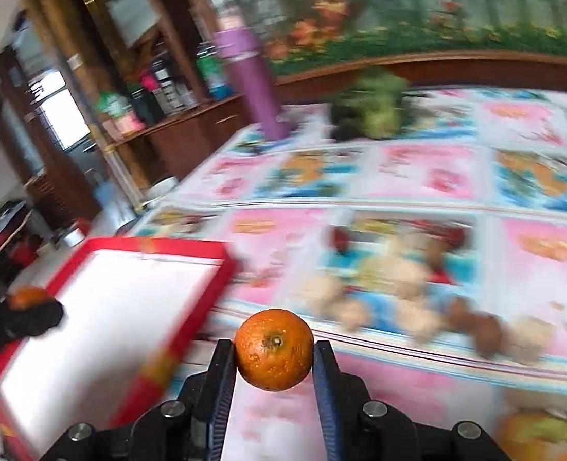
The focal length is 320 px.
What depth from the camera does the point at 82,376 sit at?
8.76 inches

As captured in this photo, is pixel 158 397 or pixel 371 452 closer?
pixel 371 452

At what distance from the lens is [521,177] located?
0.255m

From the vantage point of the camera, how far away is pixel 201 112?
56.35 inches

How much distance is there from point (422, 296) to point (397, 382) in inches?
2.16

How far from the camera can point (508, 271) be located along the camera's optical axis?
18.3cm

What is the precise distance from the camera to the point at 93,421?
7.10 inches

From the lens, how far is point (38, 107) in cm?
256.6

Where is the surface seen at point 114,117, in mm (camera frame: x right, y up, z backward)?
(-1065, 752, -1737)

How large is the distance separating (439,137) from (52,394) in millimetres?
533

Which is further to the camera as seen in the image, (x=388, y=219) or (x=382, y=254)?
(x=388, y=219)

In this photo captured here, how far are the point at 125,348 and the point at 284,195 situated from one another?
0.785 ft

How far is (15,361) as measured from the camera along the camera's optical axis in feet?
0.868

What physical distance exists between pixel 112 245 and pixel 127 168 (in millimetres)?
1922

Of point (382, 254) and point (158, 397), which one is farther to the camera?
point (382, 254)

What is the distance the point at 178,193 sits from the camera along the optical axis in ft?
1.547

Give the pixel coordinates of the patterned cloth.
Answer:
(550,247)

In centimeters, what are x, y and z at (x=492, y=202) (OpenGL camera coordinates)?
(18.9, 3.0, -24.2)
